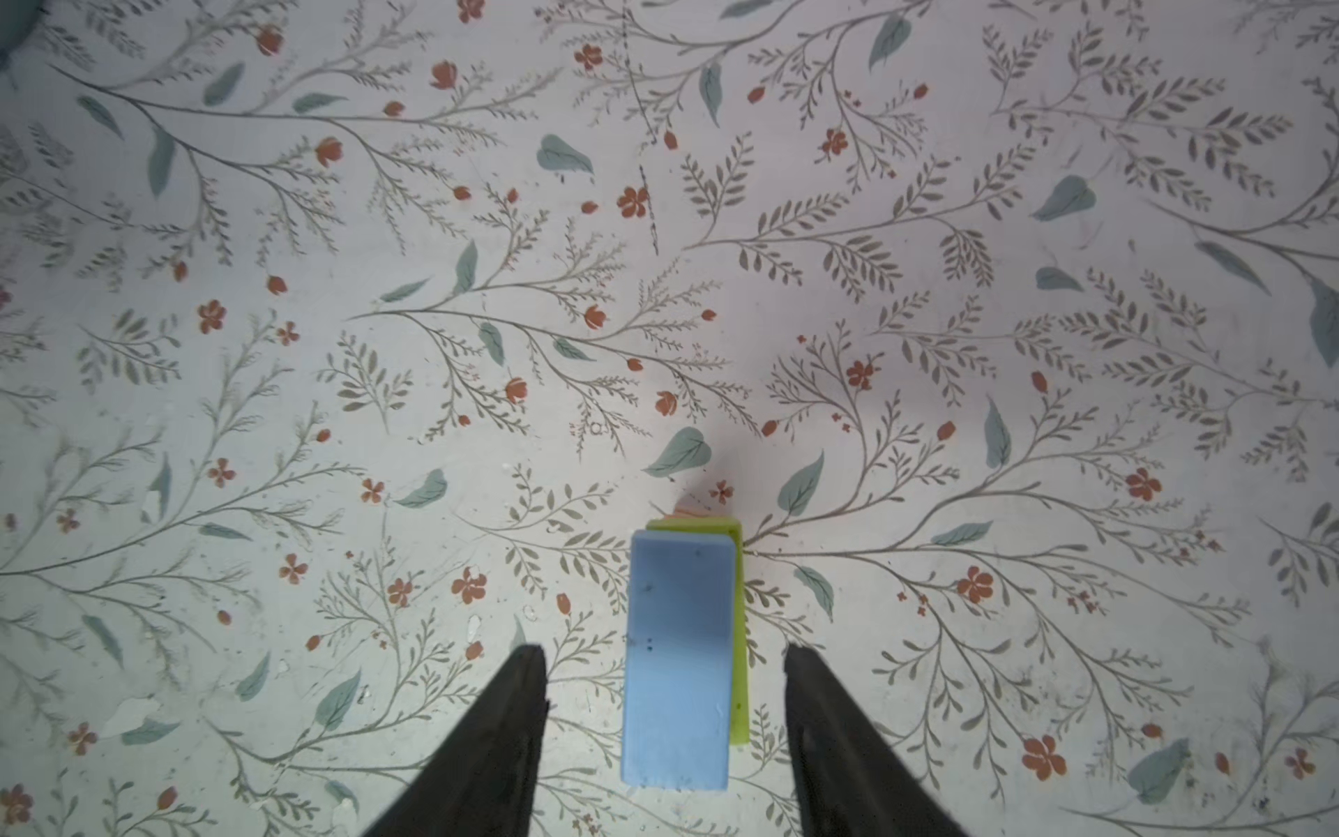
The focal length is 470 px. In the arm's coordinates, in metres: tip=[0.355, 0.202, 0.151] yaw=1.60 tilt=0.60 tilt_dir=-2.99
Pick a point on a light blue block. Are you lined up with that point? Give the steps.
Light blue block: pixel (681, 582)
Going straight down, the gripper lands at: (670, 623)
Gap right in the image ≈ 0.002 m
Gap up in the image ≈ 0.010 m
Image right, in the arm's axes = (cos(yaw), sin(yaw)) = (cos(1.60), sin(1.60)) = (-0.029, 1.000)
Image up, in the arm's axes = (-sin(yaw), cos(yaw)) = (-1.000, -0.029)
Move = gap right × image right + gap up × image up = 0.002 × (-0.029, 1.000) + 0.010 × (-1.000, -0.029) = (-0.010, 0.002) m
New position = tip + move = (0.355, 0.202) + (-0.010, 0.002) = (0.345, 0.204) m
Distance to move = √((-0.010)² + 0.002²) = 0.010 m
Lined up (within 0.02 m)? 0.010 < 0.02, so yes
